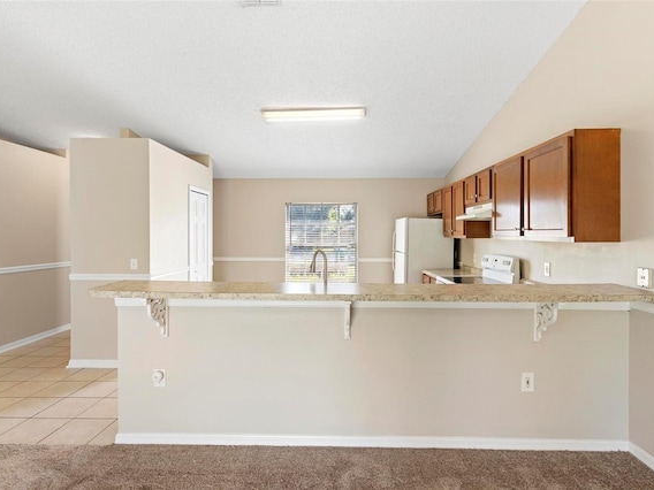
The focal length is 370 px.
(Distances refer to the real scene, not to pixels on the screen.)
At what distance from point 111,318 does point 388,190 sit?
4.28 metres

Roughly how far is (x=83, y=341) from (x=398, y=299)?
3.57 m

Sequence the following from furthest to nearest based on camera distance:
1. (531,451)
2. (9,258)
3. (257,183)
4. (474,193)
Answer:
(257,183), (9,258), (474,193), (531,451)

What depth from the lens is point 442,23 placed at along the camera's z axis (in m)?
2.76

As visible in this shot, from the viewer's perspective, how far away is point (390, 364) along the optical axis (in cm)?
239

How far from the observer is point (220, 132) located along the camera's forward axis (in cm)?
454

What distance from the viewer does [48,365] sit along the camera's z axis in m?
3.99

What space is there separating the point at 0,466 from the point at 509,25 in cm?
448

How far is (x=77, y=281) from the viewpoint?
13.0 ft

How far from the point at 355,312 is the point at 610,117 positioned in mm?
2063

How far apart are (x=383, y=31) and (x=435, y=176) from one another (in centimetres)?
349

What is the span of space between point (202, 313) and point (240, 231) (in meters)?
3.97

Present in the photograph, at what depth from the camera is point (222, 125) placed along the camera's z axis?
172 inches

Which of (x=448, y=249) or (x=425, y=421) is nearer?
(x=425, y=421)

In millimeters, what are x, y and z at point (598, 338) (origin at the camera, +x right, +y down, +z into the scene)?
(1708, 591, 2306)

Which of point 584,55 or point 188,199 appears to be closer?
point 584,55

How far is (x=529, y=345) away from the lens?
2.34m

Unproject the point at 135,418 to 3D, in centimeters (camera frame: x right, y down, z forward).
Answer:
(-125, 113, 245)

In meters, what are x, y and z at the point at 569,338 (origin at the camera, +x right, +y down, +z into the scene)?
(1.54, 0.60, 2.33)

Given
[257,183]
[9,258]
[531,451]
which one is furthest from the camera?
[257,183]

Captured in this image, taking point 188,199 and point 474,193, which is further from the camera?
point 188,199

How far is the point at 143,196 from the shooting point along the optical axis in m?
3.86

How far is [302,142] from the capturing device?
4.82 m
